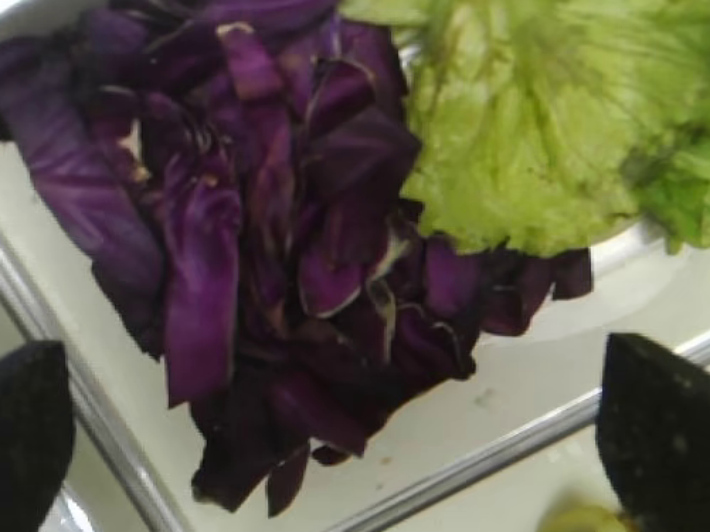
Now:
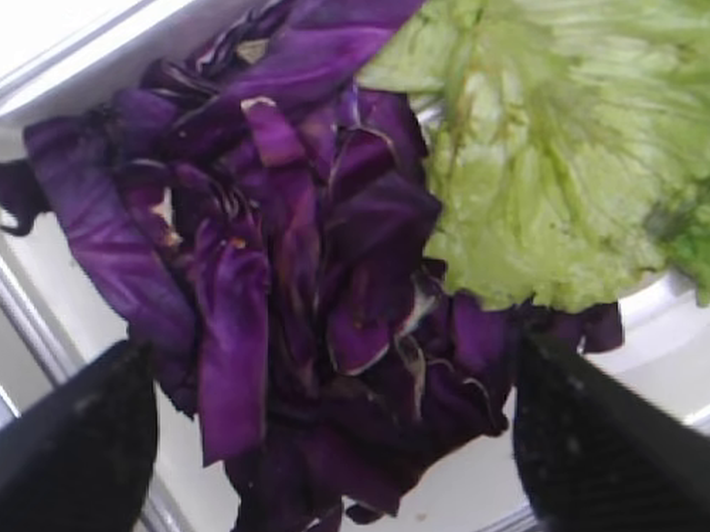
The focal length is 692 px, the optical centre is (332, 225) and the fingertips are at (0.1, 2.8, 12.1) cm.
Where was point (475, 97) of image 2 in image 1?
[461, 30]
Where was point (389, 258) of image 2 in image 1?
[364, 199]
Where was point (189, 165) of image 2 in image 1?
[160, 94]
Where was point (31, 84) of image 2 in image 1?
out of view
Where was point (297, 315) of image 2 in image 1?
[268, 256]
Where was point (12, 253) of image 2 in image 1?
out of view
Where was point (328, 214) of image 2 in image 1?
[304, 151]
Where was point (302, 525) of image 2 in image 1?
[268, 467]
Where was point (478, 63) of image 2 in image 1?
out of view
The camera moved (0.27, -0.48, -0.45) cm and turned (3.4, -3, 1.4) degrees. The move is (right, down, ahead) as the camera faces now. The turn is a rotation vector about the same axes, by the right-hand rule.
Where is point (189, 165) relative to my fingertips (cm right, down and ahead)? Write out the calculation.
Match in image 1: (160, 94)
Lens distortion: small
With the camera's turn undone = (160, 94) rotated by (-3.4, 3, -1.4) degrees = (197, 141)
Disparity in y = 141 - 165 = -24 px
Pixels from centre = 141 - 225 = -84 px
Depth = (focal length * move down - pixels from centre * move ahead) / disparity = (692 * (-0.48) - (-84) * (-0.45)) / (-24) = (-332.16 - 37.8) / (-24) = -369.96 / (-24) = 15.4 cm
Right of the camera = (x - centre x) * depth / focal length = (189 - 332) * 15.4 / 692 = -3.2 cm
Down from the camera = (y - centre y) * depth / focal length = (165 - 225) * 15.4 / 692 = -1.3 cm
Offset = (right, down, depth) - fingertips = (-3.2, -1.3, 15.4) - (0.1, 2.8, 12.1) = (-3.3, -4.1, 3.3) cm
Is that point where the fingertips would close? no
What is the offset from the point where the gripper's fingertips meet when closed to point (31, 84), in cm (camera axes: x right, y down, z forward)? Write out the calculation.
Match in image 1: out of view, so can't triangulate
Depth ~ 14.7 cm
Right of the camera = (x - centre x) * depth / focal length = (31 - 332) * 14.7 / 692 = -6.4 cm
Down from the camera = (y - centre y) * depth / focal length = (84 - 225) * 14.7 / 692 = -3.0 cm
Offset = (right, down, depth) - fingertips = (-6.4, -3.0, 14.7) - (0.1, 2.8, 12.1) = (-6.5, -5.8, 2.6) cm
Is that point where the fingertips would close? no
